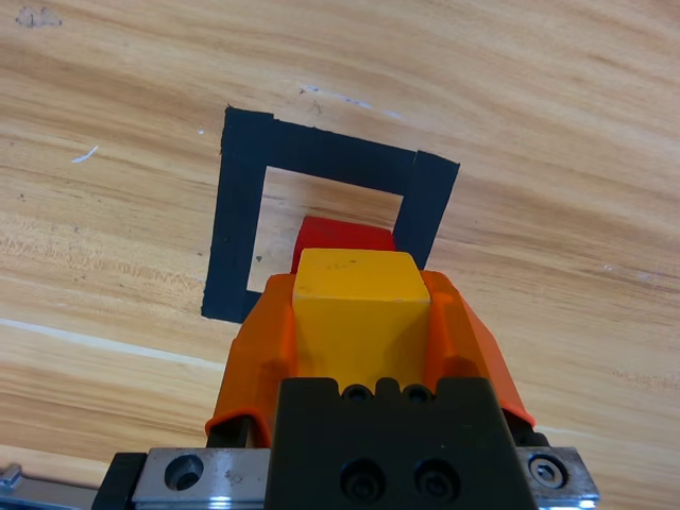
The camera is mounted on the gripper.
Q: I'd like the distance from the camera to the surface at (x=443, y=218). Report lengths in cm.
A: 19.2 cm
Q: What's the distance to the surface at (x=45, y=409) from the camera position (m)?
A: 0.240 m
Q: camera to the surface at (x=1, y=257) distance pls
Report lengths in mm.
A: 202 mm
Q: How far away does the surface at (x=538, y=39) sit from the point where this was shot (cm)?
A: 16.3 cm
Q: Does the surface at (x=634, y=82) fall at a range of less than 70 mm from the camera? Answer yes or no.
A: No
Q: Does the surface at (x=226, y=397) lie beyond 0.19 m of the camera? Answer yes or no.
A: No
